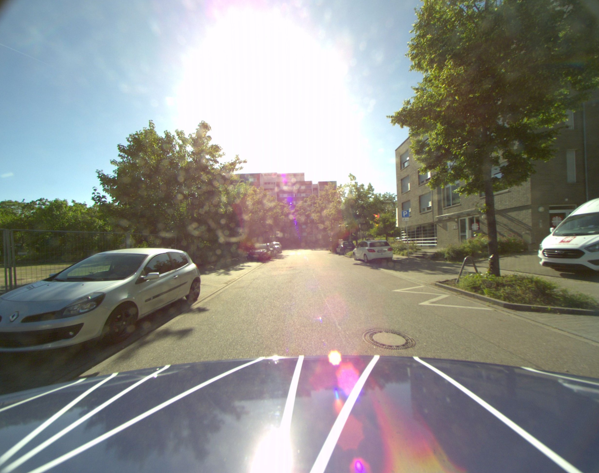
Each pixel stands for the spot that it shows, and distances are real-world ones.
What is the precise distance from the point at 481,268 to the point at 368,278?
222 inches

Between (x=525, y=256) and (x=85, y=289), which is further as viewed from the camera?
(x=525, y=256)

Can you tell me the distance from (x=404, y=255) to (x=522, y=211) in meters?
7.52

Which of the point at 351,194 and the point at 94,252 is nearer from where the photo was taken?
the point at 351,194

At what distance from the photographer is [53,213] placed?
30418 millimetres

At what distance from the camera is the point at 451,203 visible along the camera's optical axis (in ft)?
61.3

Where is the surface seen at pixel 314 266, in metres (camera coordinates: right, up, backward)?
(1.00, -1.94, -14.18)

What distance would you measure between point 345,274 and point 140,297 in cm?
862

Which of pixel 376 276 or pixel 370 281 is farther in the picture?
pixel 376 276

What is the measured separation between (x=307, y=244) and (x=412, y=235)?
31.0 meters

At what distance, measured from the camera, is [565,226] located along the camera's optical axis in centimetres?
783

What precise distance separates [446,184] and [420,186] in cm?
1721

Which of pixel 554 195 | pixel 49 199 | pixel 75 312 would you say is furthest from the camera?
pixel 49 199

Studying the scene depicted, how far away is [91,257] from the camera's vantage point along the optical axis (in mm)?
31238

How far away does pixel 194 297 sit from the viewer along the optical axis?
6.02 meters

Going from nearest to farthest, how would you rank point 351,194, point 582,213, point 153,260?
point 153,260
point 582,213
point 351,194

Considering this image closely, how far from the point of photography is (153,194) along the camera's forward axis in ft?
37.1

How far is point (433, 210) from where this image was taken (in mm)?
20346

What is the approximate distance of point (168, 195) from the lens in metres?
12.4

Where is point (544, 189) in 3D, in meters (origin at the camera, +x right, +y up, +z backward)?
(13.14, 2.52, -11.83)

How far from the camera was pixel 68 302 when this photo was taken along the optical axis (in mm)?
3323

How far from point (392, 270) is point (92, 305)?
11.7 metres

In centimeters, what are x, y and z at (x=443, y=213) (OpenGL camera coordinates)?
(1248, 199, -1917)
